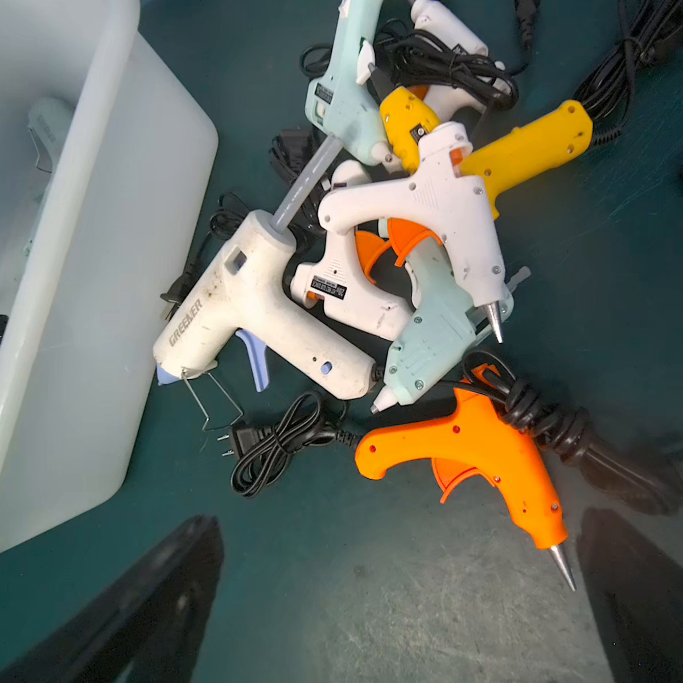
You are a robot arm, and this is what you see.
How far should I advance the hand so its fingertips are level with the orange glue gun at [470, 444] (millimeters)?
123 mm.
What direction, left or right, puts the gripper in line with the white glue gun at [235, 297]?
Left.
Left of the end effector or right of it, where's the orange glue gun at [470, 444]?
Right.
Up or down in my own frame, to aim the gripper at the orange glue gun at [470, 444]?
Down.
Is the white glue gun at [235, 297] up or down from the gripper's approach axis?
Down.
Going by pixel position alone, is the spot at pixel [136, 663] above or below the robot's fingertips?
Below.
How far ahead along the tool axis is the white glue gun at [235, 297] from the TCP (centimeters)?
19.5 cm.
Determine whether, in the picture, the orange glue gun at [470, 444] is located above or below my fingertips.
Above.
